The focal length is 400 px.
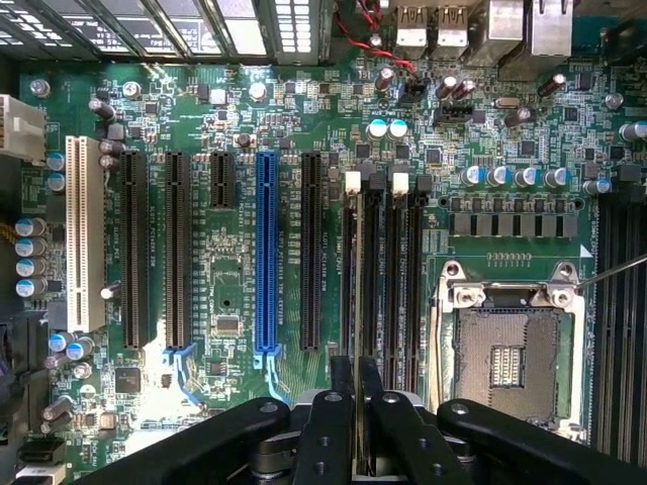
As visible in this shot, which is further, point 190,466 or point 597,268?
point 597,268

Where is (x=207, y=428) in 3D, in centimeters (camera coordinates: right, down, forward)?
(-2.6, 4.2, 9.1)

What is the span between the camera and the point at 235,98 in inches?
7.32

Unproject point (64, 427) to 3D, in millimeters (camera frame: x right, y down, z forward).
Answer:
(-124, 87, 189)

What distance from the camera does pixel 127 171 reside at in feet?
0.578

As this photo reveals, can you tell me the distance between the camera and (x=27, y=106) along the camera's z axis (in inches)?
6.72

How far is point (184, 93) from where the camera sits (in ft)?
0.607

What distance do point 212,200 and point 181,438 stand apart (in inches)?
4.42

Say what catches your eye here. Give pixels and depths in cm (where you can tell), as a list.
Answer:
- empty processor socket (512, 353): 19.1 cm
- ram (358, 333)

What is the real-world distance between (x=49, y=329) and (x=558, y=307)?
0.793 ft

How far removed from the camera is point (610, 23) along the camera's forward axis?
178mm

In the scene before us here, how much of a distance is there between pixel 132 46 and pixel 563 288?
0.226 metres

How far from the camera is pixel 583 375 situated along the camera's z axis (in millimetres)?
194

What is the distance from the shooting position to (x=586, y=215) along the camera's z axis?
19.2 centimetres

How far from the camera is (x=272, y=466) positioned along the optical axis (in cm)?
9.5

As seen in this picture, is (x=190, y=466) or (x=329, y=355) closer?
(x=190, y=466)

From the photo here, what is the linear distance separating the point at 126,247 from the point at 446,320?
0.152 m
